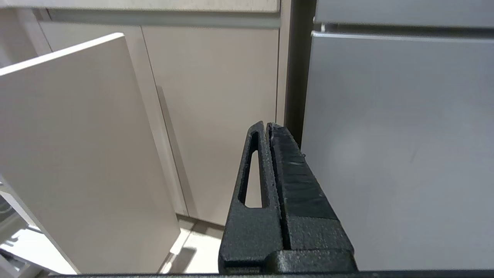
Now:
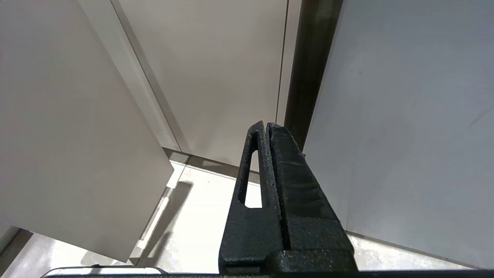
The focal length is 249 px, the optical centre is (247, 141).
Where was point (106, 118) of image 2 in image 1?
[138, 170]
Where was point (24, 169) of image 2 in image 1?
[79, 196]
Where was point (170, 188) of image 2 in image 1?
[174, 254]
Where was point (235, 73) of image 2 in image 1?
[240, 138]
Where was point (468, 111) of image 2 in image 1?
[402, 153]
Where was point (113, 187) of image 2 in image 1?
[130, 234]
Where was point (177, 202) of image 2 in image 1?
[180, 269]
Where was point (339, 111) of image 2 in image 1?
[316, 159]
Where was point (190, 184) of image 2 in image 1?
[193, 251]
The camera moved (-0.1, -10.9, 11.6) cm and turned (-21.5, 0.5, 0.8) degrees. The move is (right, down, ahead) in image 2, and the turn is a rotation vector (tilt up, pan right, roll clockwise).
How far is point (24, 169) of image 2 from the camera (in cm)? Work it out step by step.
In image 1: (79, 196)
Lens distortion: small
With the camera's turn undone = (79, 196) rotated by (21.5, -0.5, -0.8) degrees = (78, 104)
Shift in y = 104 - 169 = -65 px
Pixels from centre = 104 - 141 = -37 px
Depth = (focal length * move down - pixels from centre * move ahead) / shift = (249 * (-10.9) - (-37) * 11.6) / (-65) = (-2714.1 - (-429.2)) / (-65) = -2284.9 / (-65) = 35.2 cm
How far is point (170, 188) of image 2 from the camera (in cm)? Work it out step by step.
In image 1: (174, 254)
Lens distortion: small
With the camera's turn undone = (174, 254) rotated by (21.5, -0.5, -0.8) degrees = (179, 155)
Shift in y = 155 - 188 = -33 px
Pixels from centre = 155 - 141 = 14 px
Depth = (focal length * move down - pixels from centre * move ahead) / shift = (249 * (-10.9) - 14 * 11.6) / (-33) = (-2714.1 - 162.4) / (-33) = -2876.5 / (-33) = 87.2 cm
